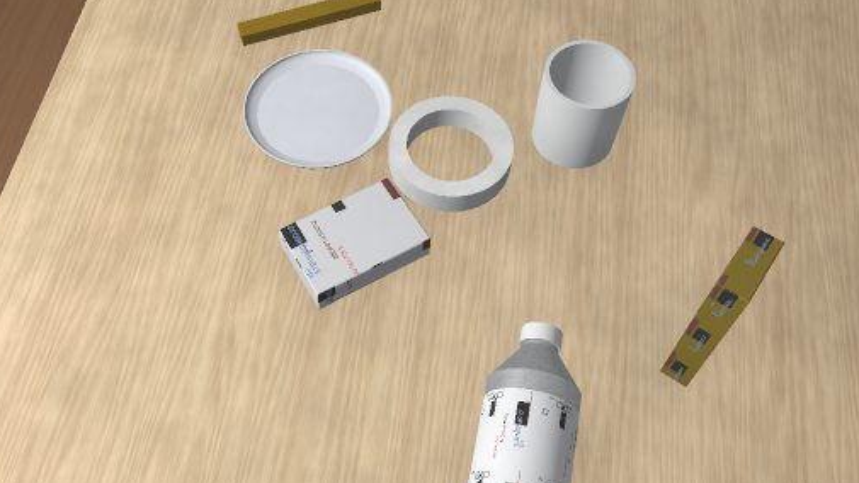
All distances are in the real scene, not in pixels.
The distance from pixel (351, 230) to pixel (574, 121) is 20.1 centimetres.
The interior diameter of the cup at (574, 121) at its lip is 6.5 centimetres.
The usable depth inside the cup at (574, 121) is 7.7 centimetres.
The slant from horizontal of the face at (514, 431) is 19 degrees.
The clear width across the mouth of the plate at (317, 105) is 13.2 centimetres.
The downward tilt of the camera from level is 60 degrees.
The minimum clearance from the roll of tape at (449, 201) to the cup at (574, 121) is 2.4 centimetres.
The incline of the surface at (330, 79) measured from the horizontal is 0 degrees.
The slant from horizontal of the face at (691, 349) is 90 degrees.
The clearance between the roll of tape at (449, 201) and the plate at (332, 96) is 0.8 centimetres.
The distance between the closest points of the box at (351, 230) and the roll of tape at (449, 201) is 1.1 centimetres.
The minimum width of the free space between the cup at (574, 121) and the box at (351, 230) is 13.7 centimetres.
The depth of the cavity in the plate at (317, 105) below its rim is 0.8 centimetres.
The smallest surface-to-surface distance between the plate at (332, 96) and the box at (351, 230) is 4.0 centimetres.
